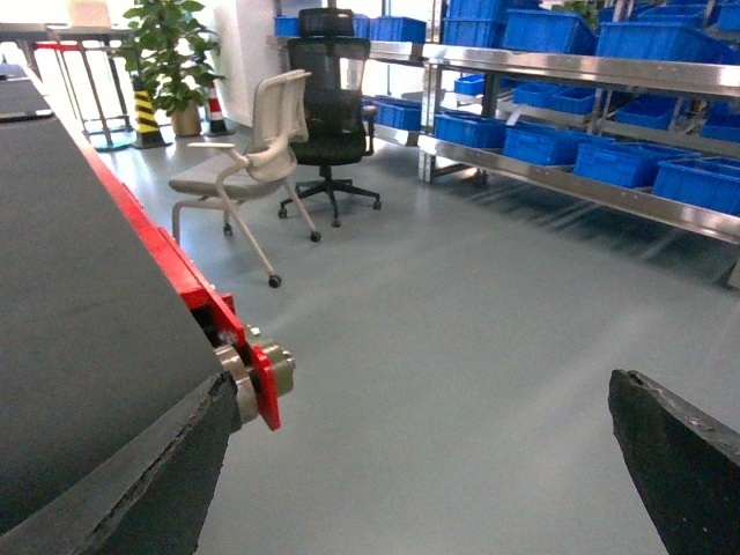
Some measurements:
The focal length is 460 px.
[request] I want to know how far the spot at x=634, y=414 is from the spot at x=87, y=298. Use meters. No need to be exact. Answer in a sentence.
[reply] distance from the spot at x=634, y=414 to the spot at x=87, y=298 is roughly 0.59 m
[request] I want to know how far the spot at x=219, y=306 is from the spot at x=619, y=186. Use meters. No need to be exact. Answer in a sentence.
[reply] distance from the spot at x=219, y=306 to the spot at x=619, y=186 is roughly 2.22 m
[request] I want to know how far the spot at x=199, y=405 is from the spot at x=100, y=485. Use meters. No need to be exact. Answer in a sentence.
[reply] distance from the spot at x=199, y=405 to the spot at x=100, y=485 is roughly 0.02 m
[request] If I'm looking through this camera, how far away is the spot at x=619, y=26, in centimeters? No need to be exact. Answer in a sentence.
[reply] From where the picture was taken, the spot at x=619, y=26 is about 205 cm away.
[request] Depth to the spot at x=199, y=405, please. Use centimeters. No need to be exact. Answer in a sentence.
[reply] The camera is separated from the spot at x=199, y=405 by 9 cm.
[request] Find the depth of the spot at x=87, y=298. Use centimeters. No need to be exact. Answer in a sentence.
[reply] The spot at x=87, y=298 lies at roughly 54 cm from the camera.
